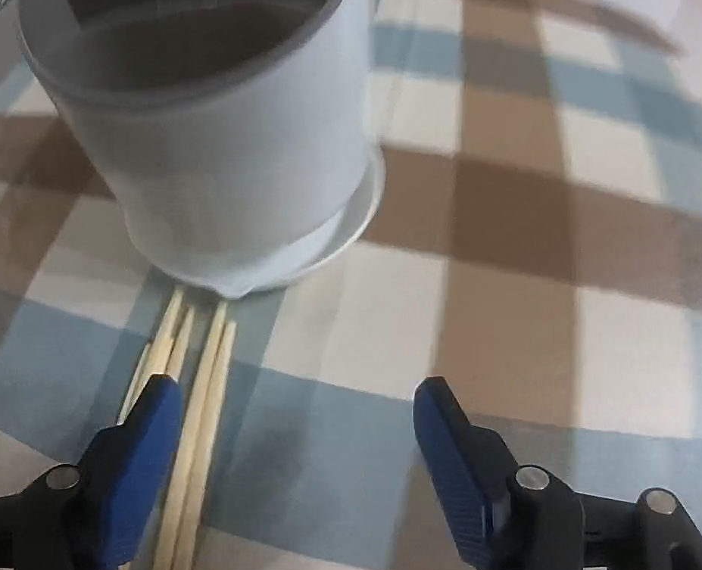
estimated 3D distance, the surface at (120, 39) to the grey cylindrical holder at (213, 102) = 41 millimetres
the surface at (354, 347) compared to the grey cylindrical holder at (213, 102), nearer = the grey cylindrical holder at (213, 102)
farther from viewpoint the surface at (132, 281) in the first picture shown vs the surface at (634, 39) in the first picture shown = the surface at (634, 39) in the first picture shown
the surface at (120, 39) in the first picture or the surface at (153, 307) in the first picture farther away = the surface at (153, 307) in the first picture
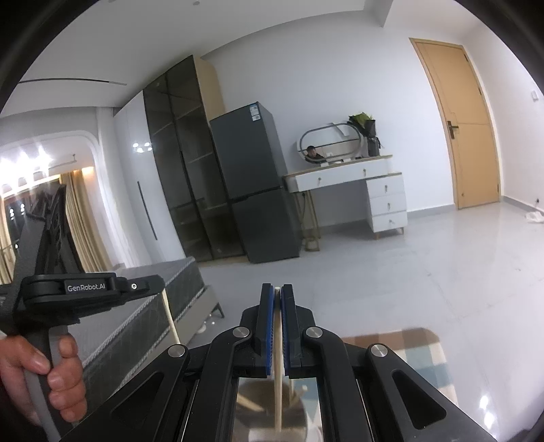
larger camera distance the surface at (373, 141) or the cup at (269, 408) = the surface at (373, 141)
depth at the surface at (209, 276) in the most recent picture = 1970 millimetres
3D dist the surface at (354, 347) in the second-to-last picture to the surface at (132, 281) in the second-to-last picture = 102 millimetres
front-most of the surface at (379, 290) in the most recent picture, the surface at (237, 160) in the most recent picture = the surface at (379, 290) in the most recent picture
